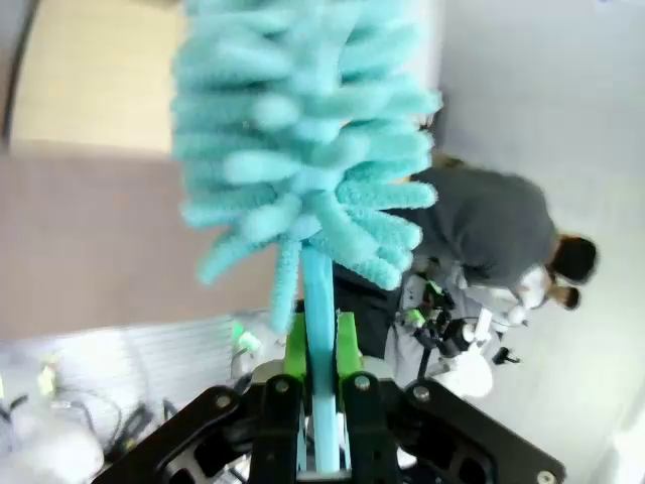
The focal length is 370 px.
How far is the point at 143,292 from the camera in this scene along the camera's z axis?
0.767m

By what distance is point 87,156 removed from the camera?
60.2cm

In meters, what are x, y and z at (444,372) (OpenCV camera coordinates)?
(0.299, 0.307, 0.831)

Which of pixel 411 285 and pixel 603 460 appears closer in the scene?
pixel 411 285

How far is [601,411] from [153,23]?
3957mm

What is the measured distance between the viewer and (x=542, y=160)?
2.795 metres

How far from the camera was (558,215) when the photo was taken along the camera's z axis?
275.6 cm

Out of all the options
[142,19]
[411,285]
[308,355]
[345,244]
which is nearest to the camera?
[345,244]

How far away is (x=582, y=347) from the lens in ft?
8.669

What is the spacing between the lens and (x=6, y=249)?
1.662 ft

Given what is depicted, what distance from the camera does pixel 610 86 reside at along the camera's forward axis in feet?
7.278

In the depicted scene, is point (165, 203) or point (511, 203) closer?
point (165, 203)

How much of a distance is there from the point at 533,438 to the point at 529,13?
4155 millimetres

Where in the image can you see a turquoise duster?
(302, 151)

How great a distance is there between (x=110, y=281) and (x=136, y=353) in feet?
1.077

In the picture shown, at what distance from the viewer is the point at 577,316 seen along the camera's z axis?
105.32 inches

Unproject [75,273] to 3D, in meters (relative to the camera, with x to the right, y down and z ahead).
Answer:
(-0.511, 0.054, 0.633)

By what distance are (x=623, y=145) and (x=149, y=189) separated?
11.068 ft
